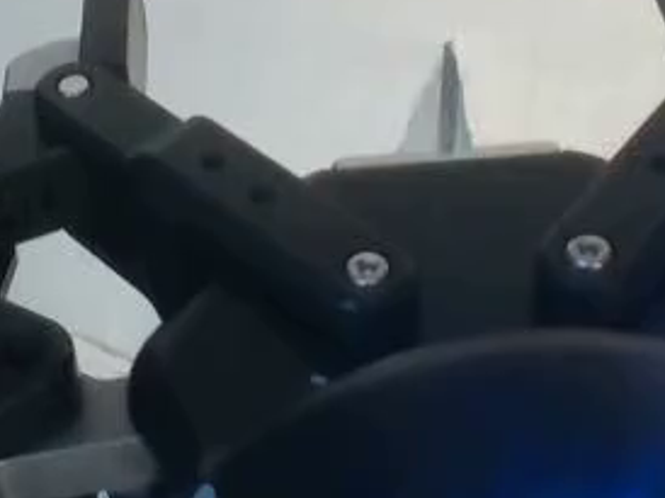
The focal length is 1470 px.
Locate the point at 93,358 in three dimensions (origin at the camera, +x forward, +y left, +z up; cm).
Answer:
(87.2, 14.1, -6.5)

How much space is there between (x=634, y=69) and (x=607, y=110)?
0.03 m

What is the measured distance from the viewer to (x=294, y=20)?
683 mm

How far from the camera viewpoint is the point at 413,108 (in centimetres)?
73.0

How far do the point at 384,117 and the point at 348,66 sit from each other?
4.0 centimetres

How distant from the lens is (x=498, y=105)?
2.397 feet

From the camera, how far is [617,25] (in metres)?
0.69

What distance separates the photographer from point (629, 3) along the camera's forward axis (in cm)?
68.3

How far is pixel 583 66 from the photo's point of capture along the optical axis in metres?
0.71

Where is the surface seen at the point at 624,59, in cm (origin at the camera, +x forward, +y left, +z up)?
(71.1, -13.9, 9.0)

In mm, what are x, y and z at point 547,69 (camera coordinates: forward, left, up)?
(713, -103, 86)

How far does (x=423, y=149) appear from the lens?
75.1cm

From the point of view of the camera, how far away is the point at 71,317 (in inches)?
33.24

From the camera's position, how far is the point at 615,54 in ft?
2.32
